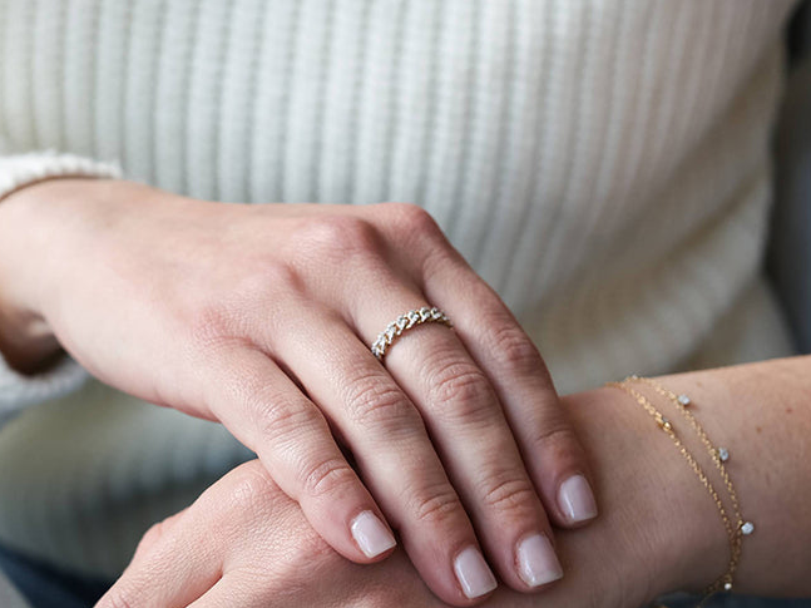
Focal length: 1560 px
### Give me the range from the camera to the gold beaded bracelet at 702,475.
Close to 14.1 inches.

